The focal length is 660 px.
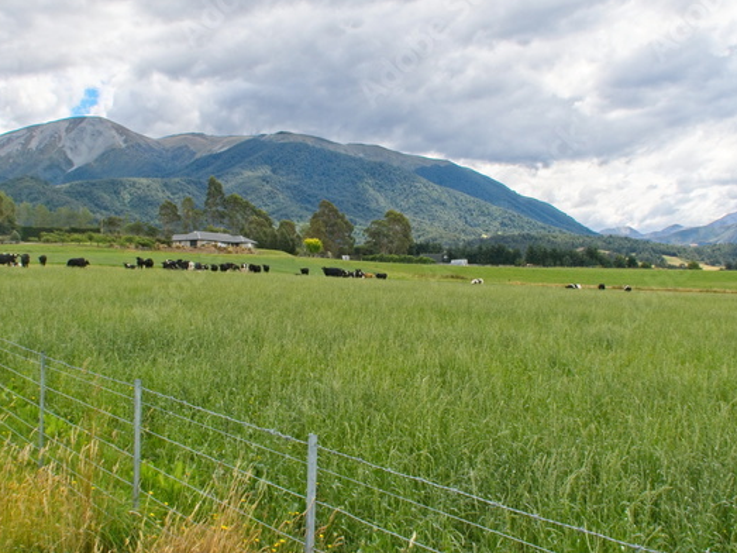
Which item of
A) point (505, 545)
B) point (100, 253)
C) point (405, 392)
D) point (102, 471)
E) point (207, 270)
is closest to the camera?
point (505, 545)

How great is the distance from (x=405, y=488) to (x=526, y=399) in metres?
3.10

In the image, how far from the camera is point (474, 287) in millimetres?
44096

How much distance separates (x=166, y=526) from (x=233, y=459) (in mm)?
2024

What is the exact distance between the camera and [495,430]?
22.4 ft

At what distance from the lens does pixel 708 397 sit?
907 centimetres

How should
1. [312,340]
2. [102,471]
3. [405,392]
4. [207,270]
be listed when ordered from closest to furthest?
[102,471] → [405,392] → [312,340] → [207,270]

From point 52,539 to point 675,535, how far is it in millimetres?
4436

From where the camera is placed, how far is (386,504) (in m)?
5.26

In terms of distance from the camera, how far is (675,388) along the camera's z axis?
30.7 feet

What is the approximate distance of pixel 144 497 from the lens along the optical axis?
19.2 feet

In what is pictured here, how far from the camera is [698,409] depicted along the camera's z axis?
8.15m

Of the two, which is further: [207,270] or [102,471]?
[207,270]

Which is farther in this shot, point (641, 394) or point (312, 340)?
point (312, 340)

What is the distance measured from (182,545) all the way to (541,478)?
285cm

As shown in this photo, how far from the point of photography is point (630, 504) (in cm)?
505

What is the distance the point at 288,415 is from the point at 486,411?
7.39 feet

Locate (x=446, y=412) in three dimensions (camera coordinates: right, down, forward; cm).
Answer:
(86, 151, 760)

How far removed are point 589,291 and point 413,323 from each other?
1216 inches

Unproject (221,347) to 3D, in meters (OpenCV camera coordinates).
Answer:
(-2.63, 1.25, 11.78)

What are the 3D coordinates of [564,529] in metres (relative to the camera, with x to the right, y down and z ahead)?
(1.36, 1.75, 4.83)

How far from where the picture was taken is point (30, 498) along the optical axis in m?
5.12

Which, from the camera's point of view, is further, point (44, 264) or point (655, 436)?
point (44, 264)
